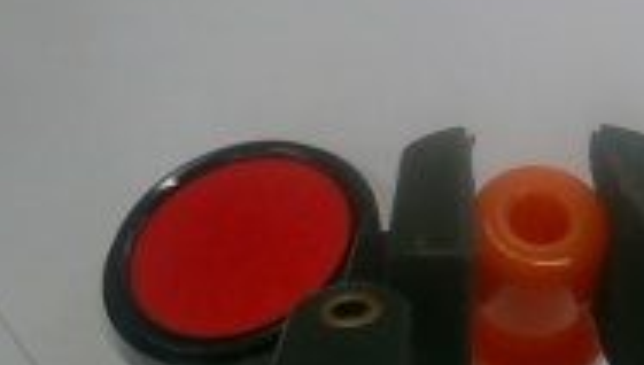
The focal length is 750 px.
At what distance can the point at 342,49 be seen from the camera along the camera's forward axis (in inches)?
10.15

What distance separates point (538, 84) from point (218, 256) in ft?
0.356

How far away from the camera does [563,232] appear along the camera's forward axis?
0.299 ft

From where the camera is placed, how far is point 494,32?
24.6 cm

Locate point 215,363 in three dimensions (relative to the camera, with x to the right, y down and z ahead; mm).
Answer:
(-22, 39, 173)

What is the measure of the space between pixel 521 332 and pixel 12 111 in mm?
226

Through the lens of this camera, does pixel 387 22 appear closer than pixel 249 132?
No

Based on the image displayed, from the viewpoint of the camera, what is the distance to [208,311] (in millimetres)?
182

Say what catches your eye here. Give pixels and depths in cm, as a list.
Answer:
- orange stamp (532,294): 8.8 cm
- black case (235,253): 19.2 cm

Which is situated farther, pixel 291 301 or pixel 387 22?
pixel 387 22

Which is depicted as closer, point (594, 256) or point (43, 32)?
point (594, 256)

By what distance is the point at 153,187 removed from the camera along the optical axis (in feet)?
0.698

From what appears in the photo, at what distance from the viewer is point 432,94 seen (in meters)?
0.233

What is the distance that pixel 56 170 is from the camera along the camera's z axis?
0.814 ft

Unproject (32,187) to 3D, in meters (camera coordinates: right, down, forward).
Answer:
(-0.084, 0.001, 0.245)

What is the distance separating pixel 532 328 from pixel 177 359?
104 mm

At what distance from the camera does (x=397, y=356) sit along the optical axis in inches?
2.53

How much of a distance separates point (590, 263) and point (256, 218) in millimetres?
121
